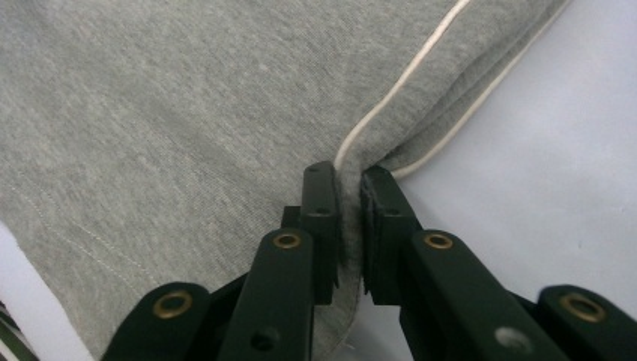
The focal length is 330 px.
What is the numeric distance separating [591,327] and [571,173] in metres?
0.077

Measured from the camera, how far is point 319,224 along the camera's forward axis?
7.7cm

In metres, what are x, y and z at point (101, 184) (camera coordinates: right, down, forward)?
(-0.077, 0.001, 0.115)

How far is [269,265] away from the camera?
0.065 metres

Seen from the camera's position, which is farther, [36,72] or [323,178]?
[36,72]

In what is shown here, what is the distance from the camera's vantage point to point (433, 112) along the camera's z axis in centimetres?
10.0

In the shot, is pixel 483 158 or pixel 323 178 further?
pixel 483 158

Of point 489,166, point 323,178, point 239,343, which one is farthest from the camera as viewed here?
point 489,166

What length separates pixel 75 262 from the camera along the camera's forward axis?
0.349 feet

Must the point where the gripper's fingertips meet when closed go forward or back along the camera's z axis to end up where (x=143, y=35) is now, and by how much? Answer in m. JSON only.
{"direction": "forward", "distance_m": 0.025}

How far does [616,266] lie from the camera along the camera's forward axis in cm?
10.1

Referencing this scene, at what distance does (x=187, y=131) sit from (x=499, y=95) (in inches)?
4.58

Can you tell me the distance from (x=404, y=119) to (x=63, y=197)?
0.391 ft

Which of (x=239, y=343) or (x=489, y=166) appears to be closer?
(x=239, y=343)

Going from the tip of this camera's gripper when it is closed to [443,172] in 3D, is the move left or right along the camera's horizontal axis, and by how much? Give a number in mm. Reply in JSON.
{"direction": "right", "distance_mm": 34}

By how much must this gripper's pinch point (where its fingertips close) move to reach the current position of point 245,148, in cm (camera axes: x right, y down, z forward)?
(-3.4, -2.0, 0.1)

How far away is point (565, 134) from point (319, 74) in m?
0.090

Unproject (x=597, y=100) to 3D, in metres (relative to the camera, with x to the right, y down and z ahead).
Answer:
(0.101, -0.030, 0.117)

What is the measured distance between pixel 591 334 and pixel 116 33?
0.581 feet

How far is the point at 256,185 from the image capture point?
0.107 m

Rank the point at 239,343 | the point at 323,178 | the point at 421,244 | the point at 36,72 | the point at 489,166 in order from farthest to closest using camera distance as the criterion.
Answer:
the point at 36,72 → the point at 489,166 → the point at 323,178 → the point at 421,244 → the point at 239,343

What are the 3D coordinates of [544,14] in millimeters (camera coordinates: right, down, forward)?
(85, -63, 121)

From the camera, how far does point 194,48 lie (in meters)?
0.131

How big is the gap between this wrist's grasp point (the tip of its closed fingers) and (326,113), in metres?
0.032

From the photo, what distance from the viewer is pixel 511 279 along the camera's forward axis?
0.336 feet

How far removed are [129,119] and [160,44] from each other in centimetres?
3.6

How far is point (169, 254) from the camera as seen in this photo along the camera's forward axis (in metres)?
0.104
